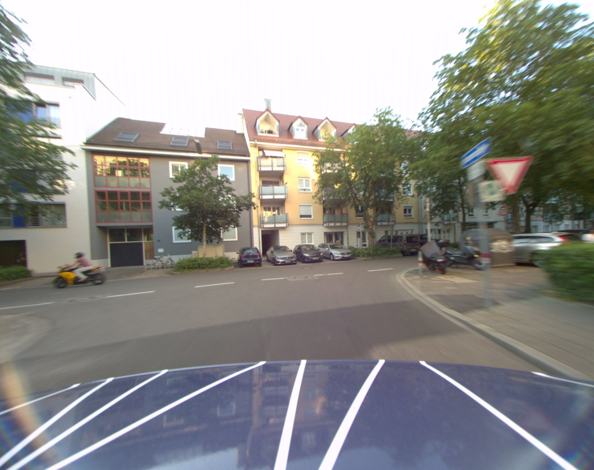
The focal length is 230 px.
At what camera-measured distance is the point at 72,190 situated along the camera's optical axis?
19.2 meters

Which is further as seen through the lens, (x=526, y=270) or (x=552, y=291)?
(x=526, y=270)

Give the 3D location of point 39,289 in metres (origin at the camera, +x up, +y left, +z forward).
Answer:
(-2.97, 14.03, 12.98)

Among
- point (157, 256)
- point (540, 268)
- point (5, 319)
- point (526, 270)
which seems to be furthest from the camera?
point (157, 256)

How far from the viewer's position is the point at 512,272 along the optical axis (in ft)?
30.0

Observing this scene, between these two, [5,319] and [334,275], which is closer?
[5,319]

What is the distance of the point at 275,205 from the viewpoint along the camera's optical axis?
83.5ft

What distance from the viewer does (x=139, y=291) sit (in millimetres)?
9819

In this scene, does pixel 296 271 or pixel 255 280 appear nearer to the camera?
pixel 255 280

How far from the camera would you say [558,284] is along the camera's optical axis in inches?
192

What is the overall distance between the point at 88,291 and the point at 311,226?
18.3m

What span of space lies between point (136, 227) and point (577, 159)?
29082 millimetres

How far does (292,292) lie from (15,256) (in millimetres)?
24417

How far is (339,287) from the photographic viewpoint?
821 centimetres

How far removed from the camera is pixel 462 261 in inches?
395

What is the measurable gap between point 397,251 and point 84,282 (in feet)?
70.0

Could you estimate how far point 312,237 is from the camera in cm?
2498

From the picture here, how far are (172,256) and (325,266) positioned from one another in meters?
14.2

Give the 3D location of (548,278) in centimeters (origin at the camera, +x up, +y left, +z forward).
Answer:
(-103, -590, 519)

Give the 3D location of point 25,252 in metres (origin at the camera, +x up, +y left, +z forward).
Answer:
(-1.41, 21.33, 18.89)

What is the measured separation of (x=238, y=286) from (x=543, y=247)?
1307 cm

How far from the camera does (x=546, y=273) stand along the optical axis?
4.97 m

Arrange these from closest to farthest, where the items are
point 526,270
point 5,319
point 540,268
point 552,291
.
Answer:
point 552,291, point 540,268, point 5,319, point 526,270
